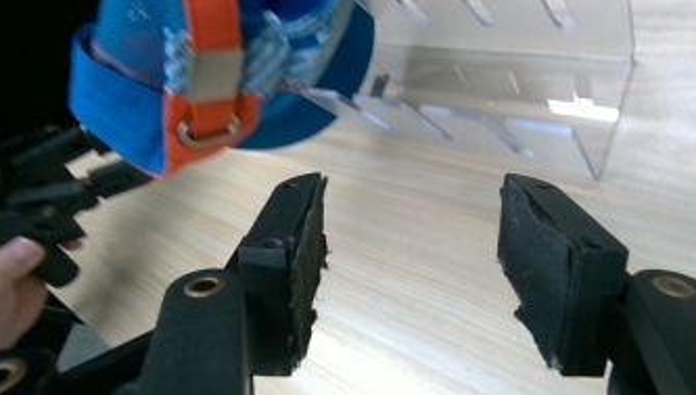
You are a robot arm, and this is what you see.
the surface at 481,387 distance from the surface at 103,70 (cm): 21.3
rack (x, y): 515,55
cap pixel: 214,44
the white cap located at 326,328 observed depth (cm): No white cap in view
